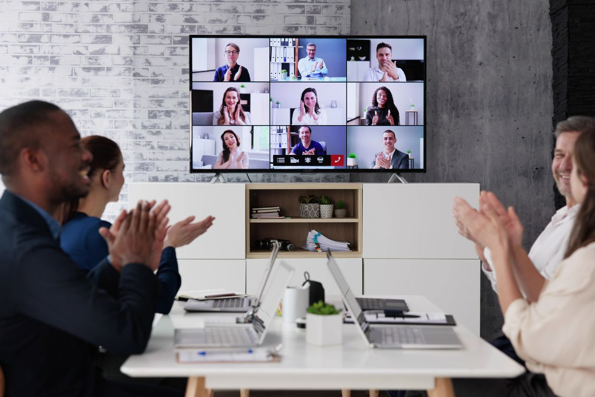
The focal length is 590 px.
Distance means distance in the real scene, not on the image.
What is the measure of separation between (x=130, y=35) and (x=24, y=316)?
11.1 ft

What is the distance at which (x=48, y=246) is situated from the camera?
4.43 ft

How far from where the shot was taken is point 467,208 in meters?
1.66

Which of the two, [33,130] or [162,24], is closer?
[33,130]

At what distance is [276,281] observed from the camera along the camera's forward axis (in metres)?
3.37

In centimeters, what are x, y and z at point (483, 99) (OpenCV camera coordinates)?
(138, -74, 437)

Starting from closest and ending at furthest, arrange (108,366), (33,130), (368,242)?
(33,130) < (108,366) < (368,242)

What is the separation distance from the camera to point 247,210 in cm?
389

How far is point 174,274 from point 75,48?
2.90 m

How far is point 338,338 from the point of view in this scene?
1.62 meters

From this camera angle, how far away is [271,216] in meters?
3.98

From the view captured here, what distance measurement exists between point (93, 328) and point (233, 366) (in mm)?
333

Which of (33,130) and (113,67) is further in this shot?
(113,67)

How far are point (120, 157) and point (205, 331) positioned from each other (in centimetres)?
92

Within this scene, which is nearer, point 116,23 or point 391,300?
point 391,300

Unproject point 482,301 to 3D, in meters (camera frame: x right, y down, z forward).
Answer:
(1.38, 0.77, 4.41)

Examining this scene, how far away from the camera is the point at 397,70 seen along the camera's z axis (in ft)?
13.0

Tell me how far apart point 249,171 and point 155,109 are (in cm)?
95

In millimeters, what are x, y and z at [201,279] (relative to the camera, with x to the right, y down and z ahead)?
(-622, 522, 3820)

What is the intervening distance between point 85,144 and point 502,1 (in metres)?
3.37

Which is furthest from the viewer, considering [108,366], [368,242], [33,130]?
[368,242]

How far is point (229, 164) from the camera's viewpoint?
13.0ft

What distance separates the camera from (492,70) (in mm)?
4359
